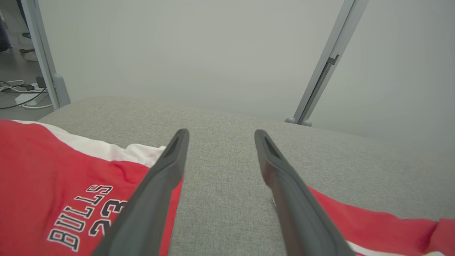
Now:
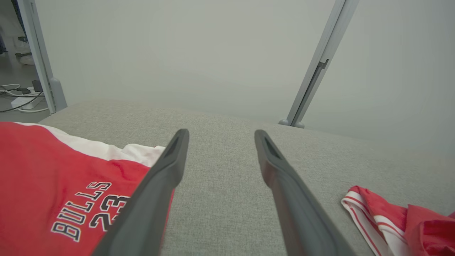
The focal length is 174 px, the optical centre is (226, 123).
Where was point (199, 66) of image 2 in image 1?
[204, 62]
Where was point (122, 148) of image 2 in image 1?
[124, 147]
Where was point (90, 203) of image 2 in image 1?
[90, 208]
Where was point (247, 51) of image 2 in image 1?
[253, 46]
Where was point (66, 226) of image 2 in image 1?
[64, 234]
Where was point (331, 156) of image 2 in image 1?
[344, 157]
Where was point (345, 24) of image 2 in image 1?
[357, 18]
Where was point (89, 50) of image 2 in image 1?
[91, 45]
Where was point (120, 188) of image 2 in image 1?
[122, 193]
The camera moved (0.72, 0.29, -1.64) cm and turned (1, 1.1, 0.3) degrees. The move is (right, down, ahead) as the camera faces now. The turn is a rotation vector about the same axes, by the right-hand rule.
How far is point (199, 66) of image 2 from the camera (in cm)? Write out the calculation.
Match in image 1: (204, 62)
Lens distortion: small
With the camera's turn undone = (204, 62) rotated by (-1, -1.1, -0.3) degrees = (200, 65)
Shift in x = 200 - 199 = 1 px, too small to triangulate
Depth by eye ≈ 62.7 cm
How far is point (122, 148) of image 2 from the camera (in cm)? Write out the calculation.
Match in image 1: (124, 147)
Lens distortion: small
With the camera's turn undone = (124, 147) rotated by (-1, -1.1, -0.3) degrees = (119, 151)
Shift in x = 119 - 122 = -3 px, too small to triangulate
Depth by eye ≈ 25.8 cm
